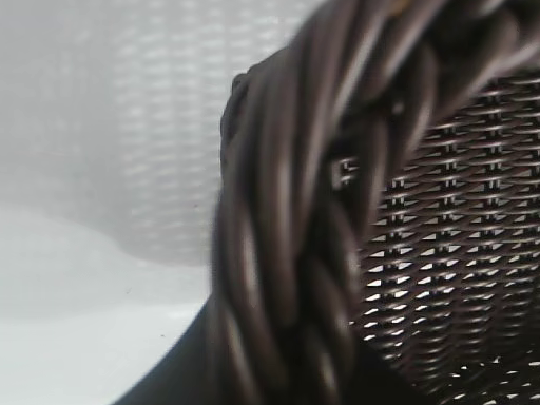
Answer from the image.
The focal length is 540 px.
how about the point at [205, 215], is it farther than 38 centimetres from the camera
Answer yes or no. no
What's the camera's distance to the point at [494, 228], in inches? 8.6 inches
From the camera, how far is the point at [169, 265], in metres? 0.245 metres
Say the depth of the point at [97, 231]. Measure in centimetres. 22.9 centimetres
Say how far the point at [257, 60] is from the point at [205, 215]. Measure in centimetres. 7.2 centimetres
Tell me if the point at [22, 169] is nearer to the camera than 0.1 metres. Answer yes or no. no
